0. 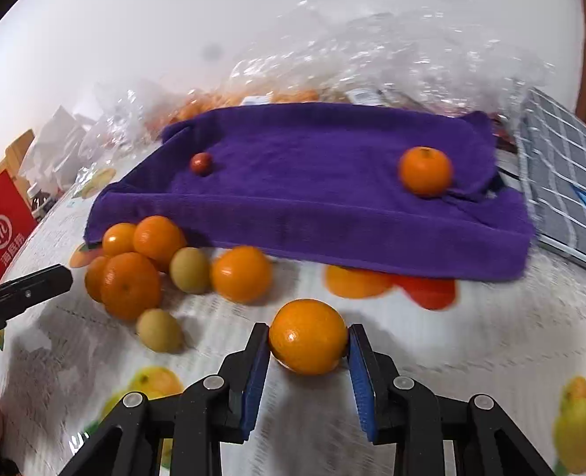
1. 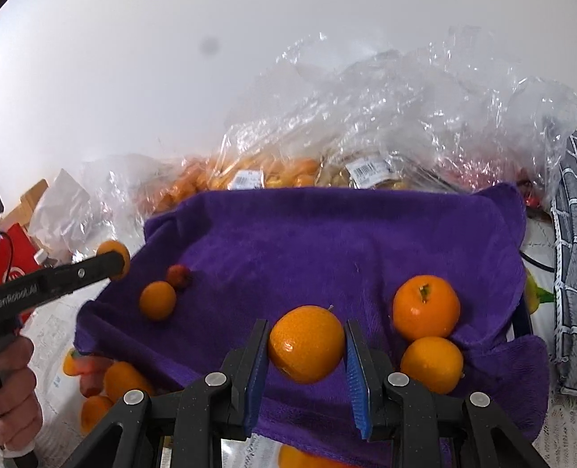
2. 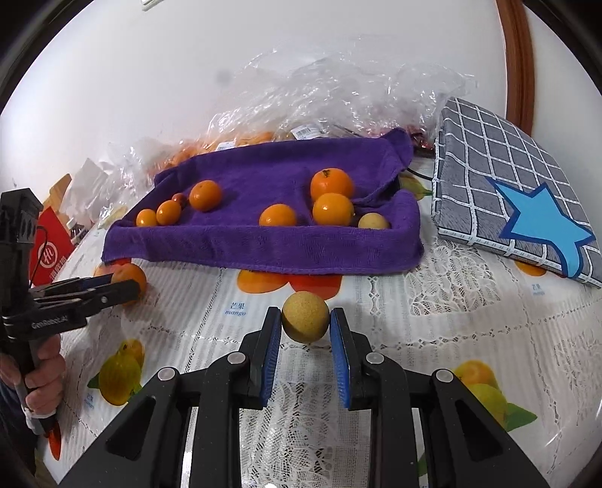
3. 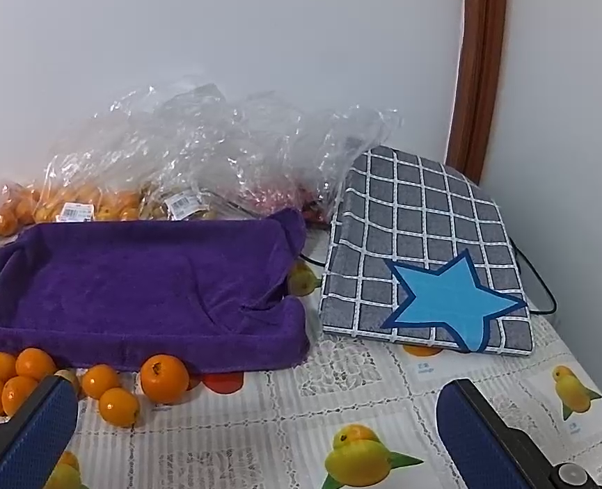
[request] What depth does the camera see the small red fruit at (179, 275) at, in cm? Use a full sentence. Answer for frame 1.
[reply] The photo places the small red fruit at (179, 275) at a depth of 23.5 centimetres.
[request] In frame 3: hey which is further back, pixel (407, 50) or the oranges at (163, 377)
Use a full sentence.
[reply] As for pixel (407, 50) and the oranges at (163, 377), the farther away is pixel (407, 50).
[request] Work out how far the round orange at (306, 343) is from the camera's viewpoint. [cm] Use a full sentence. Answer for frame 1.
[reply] The distance from the camera to the round orange at (306, 343) is 9.7 centimetres.
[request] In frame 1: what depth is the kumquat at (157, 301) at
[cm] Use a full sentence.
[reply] Along the camera's viewing axis, the kumquat at (157, 301) is 20.3 centimetres out.
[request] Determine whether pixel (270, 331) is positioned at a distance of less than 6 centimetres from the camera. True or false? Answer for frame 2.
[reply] false
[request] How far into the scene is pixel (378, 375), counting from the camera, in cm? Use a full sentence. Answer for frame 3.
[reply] Seen from the camera, pixel (378, 375) lies at a depth of 38.8 centimetres.
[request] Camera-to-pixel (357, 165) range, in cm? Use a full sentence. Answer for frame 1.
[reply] Pixel (357, 165) lies at roughly 29.4 centimetres from the camera.
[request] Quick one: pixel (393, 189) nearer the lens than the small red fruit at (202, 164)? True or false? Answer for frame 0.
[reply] true
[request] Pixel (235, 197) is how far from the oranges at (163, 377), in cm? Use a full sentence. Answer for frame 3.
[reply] In the real scene, the oranges at (163, 377) and pixel (235, 197) are separated by 30.9 centimetres, point to point.
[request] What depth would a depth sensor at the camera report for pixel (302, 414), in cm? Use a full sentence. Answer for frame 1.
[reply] The estimated depth of pixel (302, 414) from the camera is 10.3 centimetres.
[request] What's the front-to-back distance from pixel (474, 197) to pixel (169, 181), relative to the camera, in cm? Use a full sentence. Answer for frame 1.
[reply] Taking pixel (474, 197) as the reference, pixel (169, 181) is farther away by 18.9 centimetres.
